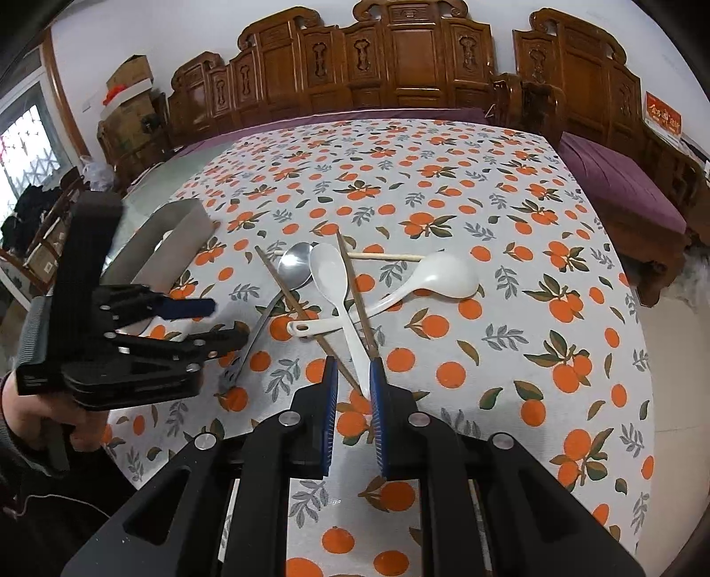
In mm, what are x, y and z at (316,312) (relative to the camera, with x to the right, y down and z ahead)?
(-32, 11, 238)

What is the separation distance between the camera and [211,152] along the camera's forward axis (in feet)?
2.276

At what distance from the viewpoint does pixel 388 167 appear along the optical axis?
38.8 centimetres

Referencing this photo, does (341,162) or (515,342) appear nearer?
(515,342)

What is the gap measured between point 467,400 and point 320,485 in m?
0.116

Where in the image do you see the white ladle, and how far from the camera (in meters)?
[422, 280], 0.219 meters

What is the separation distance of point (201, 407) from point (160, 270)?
18.8 centimetres

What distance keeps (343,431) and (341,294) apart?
11.7 centimetres

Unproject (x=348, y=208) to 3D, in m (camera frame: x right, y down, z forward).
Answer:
(-0.006, -0.114, 0.331)

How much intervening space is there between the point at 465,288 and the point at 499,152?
1.171 ft

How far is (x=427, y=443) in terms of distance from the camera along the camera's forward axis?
0.219 feet

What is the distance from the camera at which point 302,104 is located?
3.723ft

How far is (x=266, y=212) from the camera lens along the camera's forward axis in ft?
1.189

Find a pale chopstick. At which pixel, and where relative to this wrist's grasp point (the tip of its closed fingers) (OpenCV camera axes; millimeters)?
(386, 256), offset (31, -78, 132)

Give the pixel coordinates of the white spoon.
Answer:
(340, 306)

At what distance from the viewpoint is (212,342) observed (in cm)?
17.0

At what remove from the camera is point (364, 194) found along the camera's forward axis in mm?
345

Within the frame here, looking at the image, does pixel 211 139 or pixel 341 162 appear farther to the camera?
pixel 211 139

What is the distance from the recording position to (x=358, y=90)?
1015 mm
